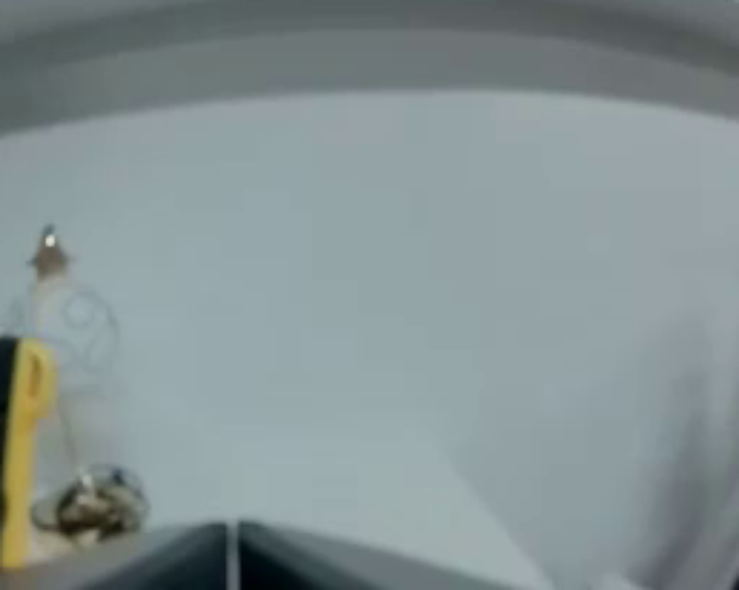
Of the knife at pixel x=7, y=442 and the point at x=445, y=425, the shallower in depth is the knife at pixel x=7, y=442.
The 3D distance between the point at x=393, y=201 and the knife at pixel x=7, y=442 comes to 59 centimetres.
The point at x=393, y=164 lies at roughly 64 centimetres from the camera.
Comparing how far the point at x=393, y=201 and the point at x=18, y=439 are from the camera, the farther is the point at x=393, y=201.
Along the camera's viewing axis, the point at x=534, y=204 is 71 centimetres out.
Between the point at x=445, y=425 and the point at x=571, y=382, the distance is 24 centimetres.
Along the camera's viewing axis, the point at x=448, y=27 is 65 centimetres out.
Along the camera's viewing axis, the point at x=571, y=382 is 76 centimetres out.
